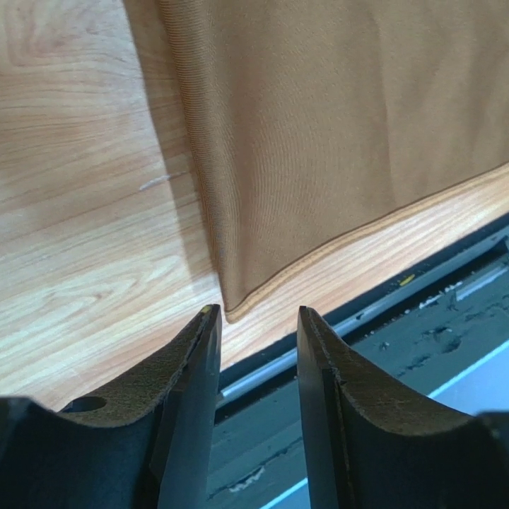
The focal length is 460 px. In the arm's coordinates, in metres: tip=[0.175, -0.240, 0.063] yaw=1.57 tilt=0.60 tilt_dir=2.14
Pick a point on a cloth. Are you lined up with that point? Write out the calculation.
Cloth: at (363, 100)
Going straight down, the gripper lands at: (190, 238)
Error right in the image ≈ 0.084 m
Error up in the image ≈ 0.048 m
Image right, in the arm's axes = (cos(yaw), sin(yaw)) = (cos(1.57), sin(1.57)) = (0.001, 1.000)
Image up, in the arm's axes = (-sin(yaw), cos(yaw)) = (-1.000, 0.001)
Move = error right · image right + error up · image up = 0.084 · (0.001, 1.000) + 0.048 · (-1.000, 0.001) = (-0.048, 0.084) m
Goal = tip + move = (0.175, -0.240) + (-0.048, 0.084) = (0.127, -0.156) m
Distance to move = √((-0.048)² + 0.084²) = 0.097 m
Lined up (within 0.02 m)? 0.097 ≥ 0.02, so no
